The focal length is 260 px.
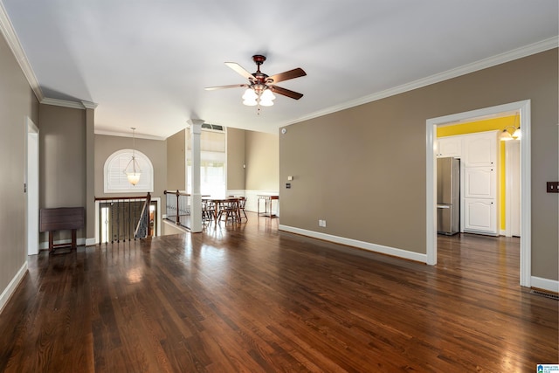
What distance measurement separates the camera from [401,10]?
7.52 ft

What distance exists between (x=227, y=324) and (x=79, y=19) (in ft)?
10.2

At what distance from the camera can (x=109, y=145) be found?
8094 millimetres

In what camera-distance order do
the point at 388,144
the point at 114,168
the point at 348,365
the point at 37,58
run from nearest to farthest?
the point at 348,365
the point at 37,58
the point at 388,144
the point at 114,168

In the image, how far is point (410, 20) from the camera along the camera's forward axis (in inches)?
95.8

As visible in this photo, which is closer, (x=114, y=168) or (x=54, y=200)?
(x=54, y=200)

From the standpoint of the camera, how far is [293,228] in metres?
6.34

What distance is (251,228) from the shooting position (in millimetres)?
7090

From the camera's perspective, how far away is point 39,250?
4.71m

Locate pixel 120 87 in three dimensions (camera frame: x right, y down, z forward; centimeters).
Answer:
(-255, -159, 417)

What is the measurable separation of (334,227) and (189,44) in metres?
4.02

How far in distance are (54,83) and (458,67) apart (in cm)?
589

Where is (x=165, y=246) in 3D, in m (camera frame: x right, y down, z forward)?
(-2.21, 1.17, 5.02)

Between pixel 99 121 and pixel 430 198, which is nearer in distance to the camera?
pixel 430 198

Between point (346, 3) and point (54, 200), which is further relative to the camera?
point (54, 200)

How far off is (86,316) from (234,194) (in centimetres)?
956

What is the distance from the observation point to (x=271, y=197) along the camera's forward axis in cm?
877

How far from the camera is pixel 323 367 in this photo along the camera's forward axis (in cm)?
171

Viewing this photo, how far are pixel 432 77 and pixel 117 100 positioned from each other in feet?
17.6

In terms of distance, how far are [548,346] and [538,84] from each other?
272 cm

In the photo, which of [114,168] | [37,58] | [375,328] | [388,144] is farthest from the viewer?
[114,168]

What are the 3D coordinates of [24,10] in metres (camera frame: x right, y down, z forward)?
(-2.27, -1.57, 2.30)

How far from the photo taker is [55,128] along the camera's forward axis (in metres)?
4.82
